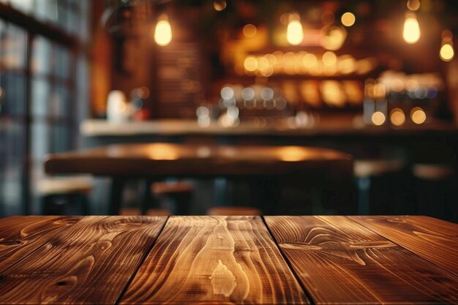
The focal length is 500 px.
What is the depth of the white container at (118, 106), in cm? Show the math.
Endpoints: (118, 90), (118, 123)
Actual size ≈ 32.6 cm
Size in pixels = 123 - 90 = 33 px
Depth = focal length × actual size / size in pixels = 500 × 32.6 / 33 = 493.9 cm
